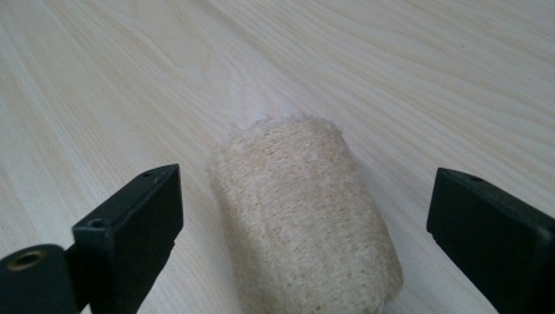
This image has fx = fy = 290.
<question>Let me know the depth of the loofah roll @ column 307, row 217. I need it in millimetres.</question>
<answer>Estimated at 95 mm.</answer>
<question>depth of pixel column 446, row 265
I need it in millimetres.</question>
<answer>143 mm or so.</answer>
<question>whats closer to the camera pixel column 344, row 264 or pixel column 162, row 65</question>
<answer>Going with pixel column 344, row 264.</answer>
<question>How far from the camera would you say pixel column 158, row 63 is? I need it in millimetres.</question>
<answer>210 mm from the camera.</answer>
<question>What's the depth to pixel column 340, row 284? I need it in millimetres.</question>
<answer>It's 84 mm away.</answer>
<question>what's the real distance pixel column 431, row 170 to the loofah roll @ column 307, row 217
I need it in millimetres.</question>
<answer>It's about 108 mm.</answer>
<question>Find the distance between pixel column 327, row 104 and the camera. I need it in millimetres.</question>
<answer>The depth is 189 mm.</answer>
<question>Give the depth of pixel column 431, row 170 relative to the camera. I need it in millimetres.</question>
<answer>It's 167 mm away.</answer>
